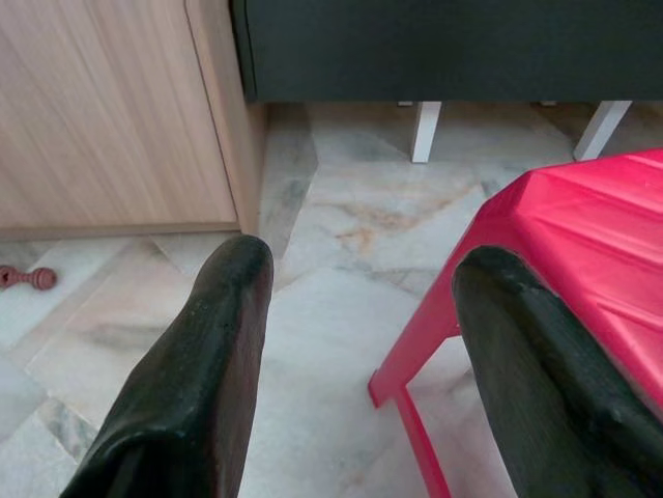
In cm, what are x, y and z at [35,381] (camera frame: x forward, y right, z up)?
(63.6, -45.4, -20.0)

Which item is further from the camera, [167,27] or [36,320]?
[36,320]

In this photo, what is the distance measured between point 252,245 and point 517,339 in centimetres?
6.0

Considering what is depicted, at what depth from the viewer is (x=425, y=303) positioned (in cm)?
41.4

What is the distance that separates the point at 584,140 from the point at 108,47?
95.3 cm

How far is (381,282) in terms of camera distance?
759 millimetres

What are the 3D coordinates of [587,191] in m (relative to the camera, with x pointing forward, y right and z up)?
(0.275, 0.165, 0.038)

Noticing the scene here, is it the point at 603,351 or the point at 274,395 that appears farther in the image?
the point at 274,395

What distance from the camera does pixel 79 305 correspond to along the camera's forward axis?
713 millimetres

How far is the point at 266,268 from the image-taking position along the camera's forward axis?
0.332 feet

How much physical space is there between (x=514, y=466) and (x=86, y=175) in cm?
69.5

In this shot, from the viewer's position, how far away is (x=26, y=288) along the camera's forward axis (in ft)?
2.40

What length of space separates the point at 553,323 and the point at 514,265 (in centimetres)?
1.9

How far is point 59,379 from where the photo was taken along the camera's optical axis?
0.64 metres

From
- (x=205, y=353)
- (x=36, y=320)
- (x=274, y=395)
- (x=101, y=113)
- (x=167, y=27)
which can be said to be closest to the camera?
(x=205, y=353)

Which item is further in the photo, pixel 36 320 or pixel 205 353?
pixel 36 320

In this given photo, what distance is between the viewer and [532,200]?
270 millimetres

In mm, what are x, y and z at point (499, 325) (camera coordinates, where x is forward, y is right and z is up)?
(80, 31, -14)

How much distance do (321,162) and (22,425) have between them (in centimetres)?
70.8

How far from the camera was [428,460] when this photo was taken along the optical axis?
0.46 meters

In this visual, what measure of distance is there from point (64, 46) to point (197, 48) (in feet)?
0.48

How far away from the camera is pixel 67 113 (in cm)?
54.0

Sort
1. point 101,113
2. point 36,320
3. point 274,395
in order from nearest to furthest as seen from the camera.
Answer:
point 101,113 < point 274,395 < point 36,320
